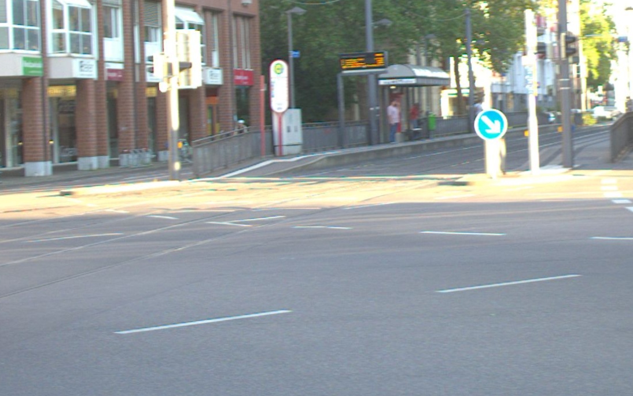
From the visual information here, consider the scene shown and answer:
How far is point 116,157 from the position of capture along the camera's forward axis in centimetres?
7282

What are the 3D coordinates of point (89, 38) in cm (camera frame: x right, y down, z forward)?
(-778, -542, 6796)

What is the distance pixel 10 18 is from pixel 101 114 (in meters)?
9.52

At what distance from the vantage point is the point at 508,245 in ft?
72.5

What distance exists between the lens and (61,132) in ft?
218

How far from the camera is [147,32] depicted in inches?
2986

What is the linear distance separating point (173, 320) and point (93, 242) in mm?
11101

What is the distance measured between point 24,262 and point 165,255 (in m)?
1.63

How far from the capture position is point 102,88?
7118 cm

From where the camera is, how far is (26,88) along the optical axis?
72.3 metres

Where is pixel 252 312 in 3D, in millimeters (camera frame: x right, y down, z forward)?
(-500, 886, 15553)

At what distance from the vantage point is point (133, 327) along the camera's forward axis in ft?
48.9

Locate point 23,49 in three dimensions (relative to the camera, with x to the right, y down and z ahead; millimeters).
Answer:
(-9208, -4631, 62504)

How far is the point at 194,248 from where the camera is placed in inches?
952

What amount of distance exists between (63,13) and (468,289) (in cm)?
5204

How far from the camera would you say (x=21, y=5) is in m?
62.7
